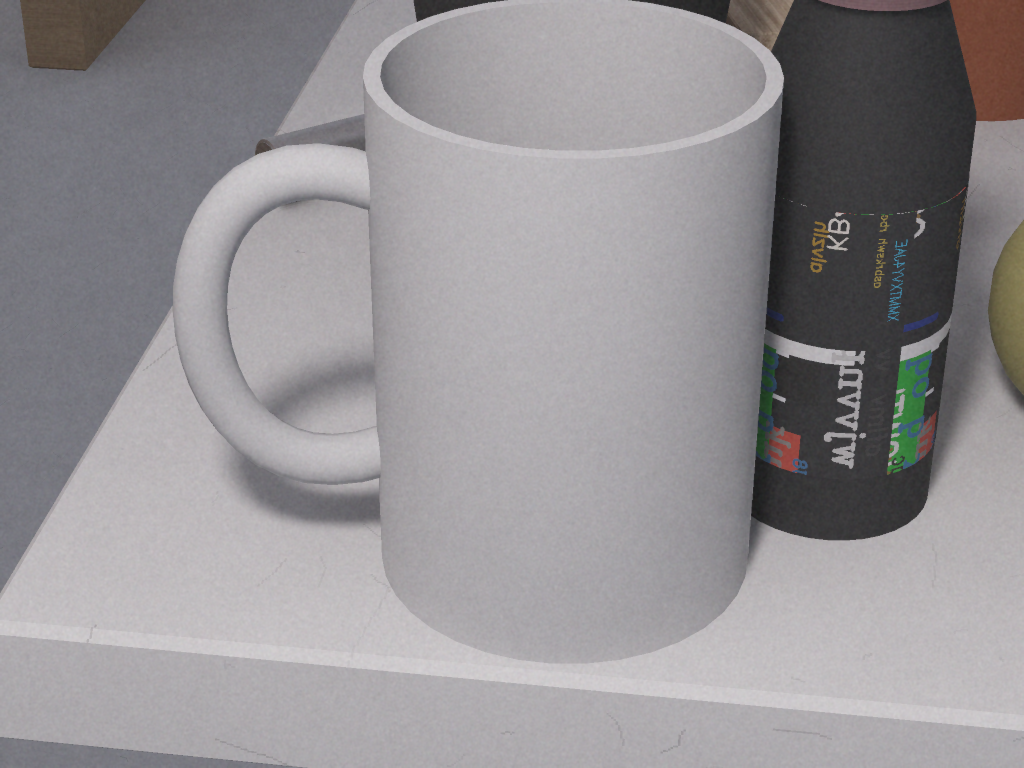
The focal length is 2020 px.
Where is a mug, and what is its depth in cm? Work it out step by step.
Location: (537, 318)
Edge pixels: (173, 300), (763, 345)
Size in the image = √((763 - 173)² + (345 - 300)²) = 592 px
Actual size ≈ 10.8 cm
Depth = focal length × actual size / size in the image = 2020 × 10.8 / 592 = 36.9 cm
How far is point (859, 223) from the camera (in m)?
0.374
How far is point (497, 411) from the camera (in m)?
0.351
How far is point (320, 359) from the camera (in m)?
0.473
